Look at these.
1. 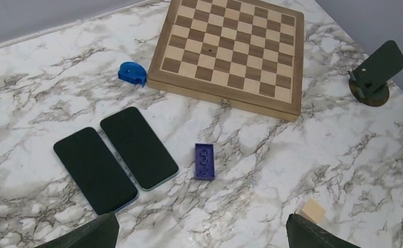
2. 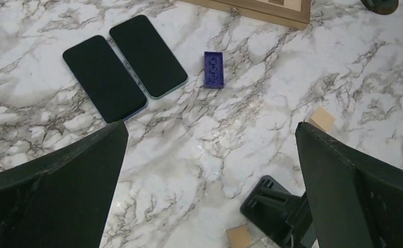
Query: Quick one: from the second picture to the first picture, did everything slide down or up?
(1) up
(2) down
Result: 2
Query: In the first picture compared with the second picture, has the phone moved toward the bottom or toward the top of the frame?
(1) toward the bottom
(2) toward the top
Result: 1
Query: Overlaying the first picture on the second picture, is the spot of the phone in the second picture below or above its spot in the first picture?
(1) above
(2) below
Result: 1
